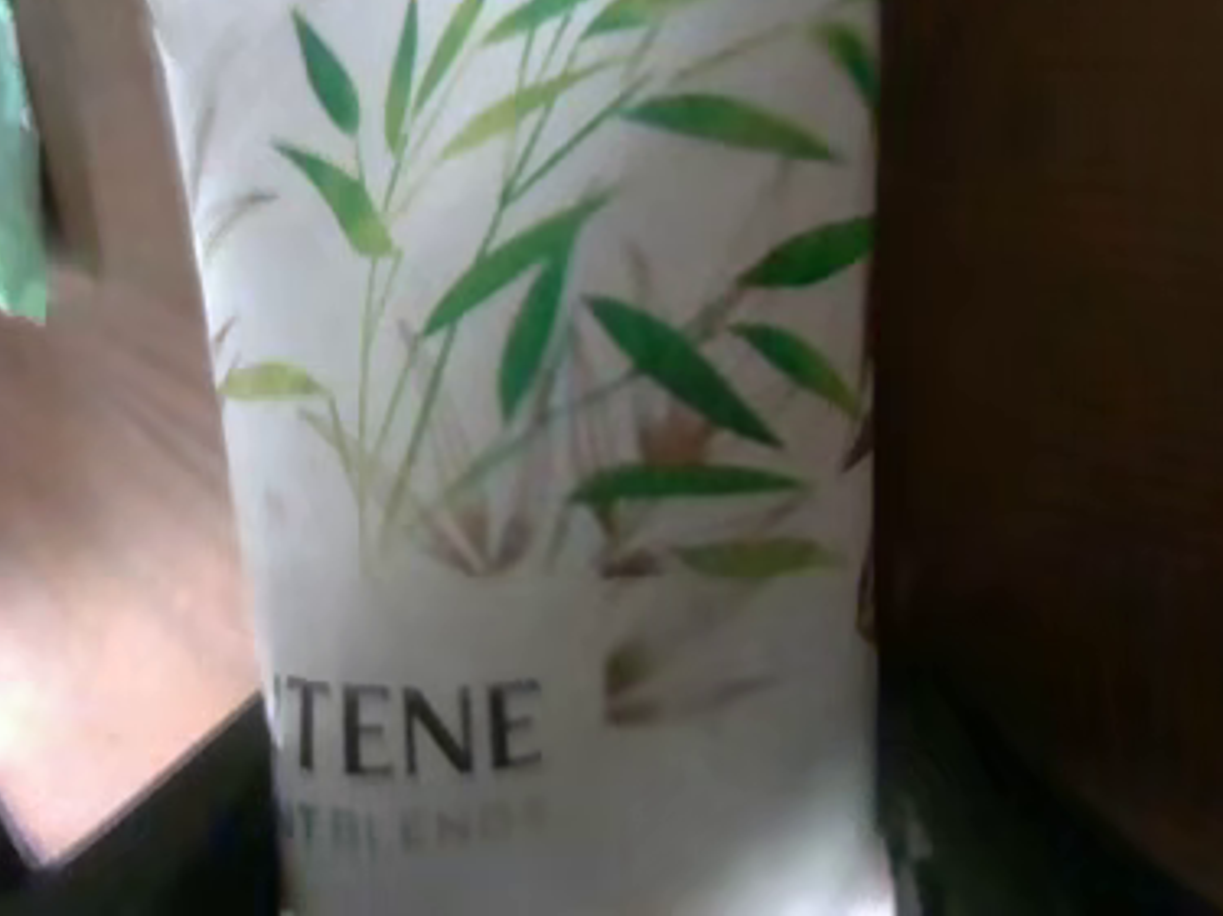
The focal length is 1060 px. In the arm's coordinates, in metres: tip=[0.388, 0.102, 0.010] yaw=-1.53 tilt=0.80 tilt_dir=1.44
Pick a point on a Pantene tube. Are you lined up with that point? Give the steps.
Pantene tube: pixel (513, 8)
Where the gripper would land if lowered vertically: (761, 618)
Gap right in the picture ≈ -0.004 m
Gap up in the picture ≈ 0.061 m
Picture right, in the arm's axes = (cos(yaw), sin(yaw)) = (cos(-1.53), sin(-1.53)) = (0.041, -0.999)
Picture up, in the arm's axes = (-sin(yaw), cos(yaw)) = (0.999, 0.041)
Move = gap right × picture right + gap up × picture up = -0.004 × (0.041, -0.999) + 0.061 × (0.999, 0.041) = (0.061, 0.006) m
New position = tip + move = (0.388, 0.102) + (0.061, 0.006) = (0.449, 0.108) m
Distance to move = √(0.061² + 0.006²) = 0.061 m
Lined up (within 0.02 m)? 0.061 ≥ 0.02, so no
